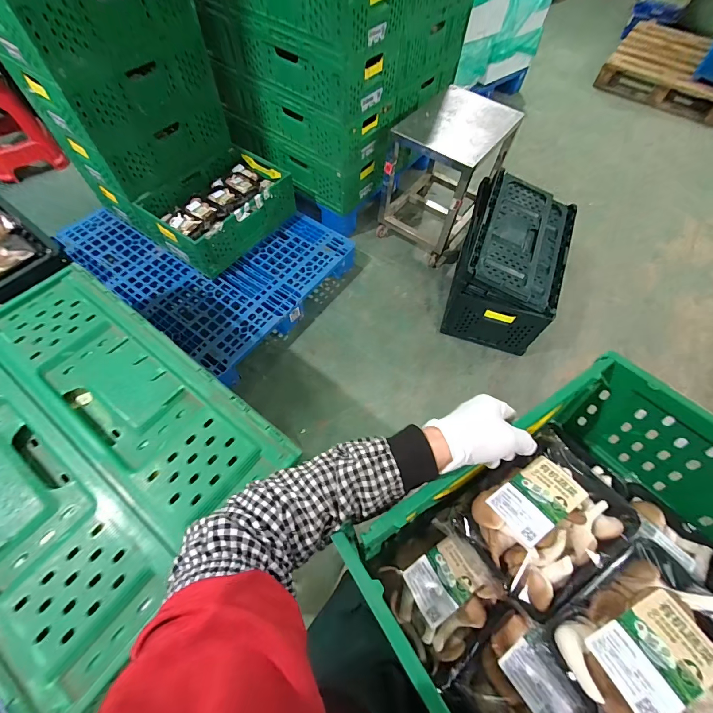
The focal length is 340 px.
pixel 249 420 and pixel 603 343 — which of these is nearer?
pixel 249 420

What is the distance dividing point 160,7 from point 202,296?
38.66 inches

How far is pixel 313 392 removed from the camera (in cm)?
147.6

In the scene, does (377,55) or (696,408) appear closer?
(696,408)

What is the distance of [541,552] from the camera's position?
0.33m

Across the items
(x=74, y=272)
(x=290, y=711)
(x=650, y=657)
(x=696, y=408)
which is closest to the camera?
(x=290, y=711)

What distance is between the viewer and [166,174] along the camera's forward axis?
4.950ft

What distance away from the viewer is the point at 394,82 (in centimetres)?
145.1

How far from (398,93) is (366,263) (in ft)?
2.47

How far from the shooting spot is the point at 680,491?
0.43 meters

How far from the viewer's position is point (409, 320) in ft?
5.36

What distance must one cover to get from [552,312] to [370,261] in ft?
3.04

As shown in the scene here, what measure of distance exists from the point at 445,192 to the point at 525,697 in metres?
2.19

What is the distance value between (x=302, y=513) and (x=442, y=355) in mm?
1338

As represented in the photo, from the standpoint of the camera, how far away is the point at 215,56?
1494 mm

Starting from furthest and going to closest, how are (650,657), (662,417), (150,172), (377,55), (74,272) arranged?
(150,172) → (377,55) → (74,272) → (662,417) → (650,657)

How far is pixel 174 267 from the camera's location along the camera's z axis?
1.58 metres

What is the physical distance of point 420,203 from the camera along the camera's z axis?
1907 mm

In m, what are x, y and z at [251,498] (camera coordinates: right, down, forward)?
(-0.095, 0.129, 0.310)

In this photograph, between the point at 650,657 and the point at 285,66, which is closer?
the point at 650,657

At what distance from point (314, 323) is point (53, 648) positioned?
4.377 ft

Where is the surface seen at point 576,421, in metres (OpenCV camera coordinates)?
(0.329, 0.097, 0.510)

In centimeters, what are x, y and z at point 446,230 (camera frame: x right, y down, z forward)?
(43.0, -60.1, 162.9)
